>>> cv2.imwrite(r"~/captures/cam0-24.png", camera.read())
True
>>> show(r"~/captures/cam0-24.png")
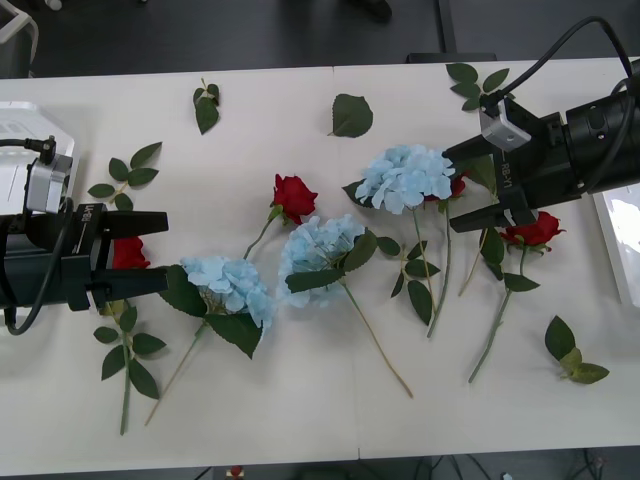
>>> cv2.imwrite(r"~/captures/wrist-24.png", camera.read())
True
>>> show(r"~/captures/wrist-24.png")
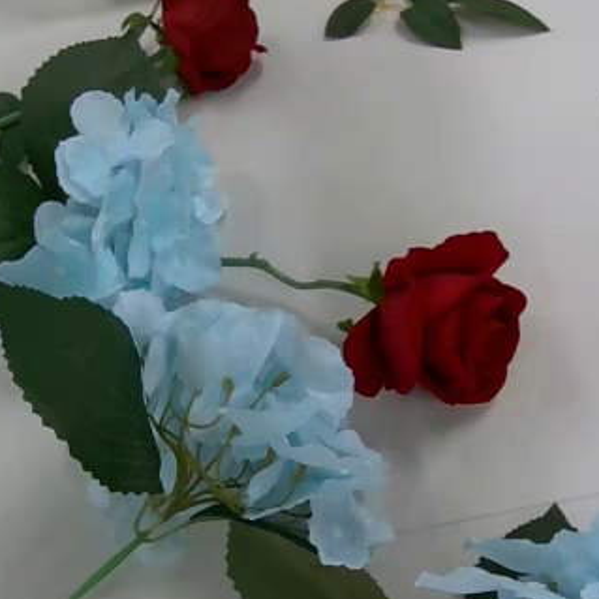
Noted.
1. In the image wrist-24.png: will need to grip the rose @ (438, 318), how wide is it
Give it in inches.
~2.8 inches
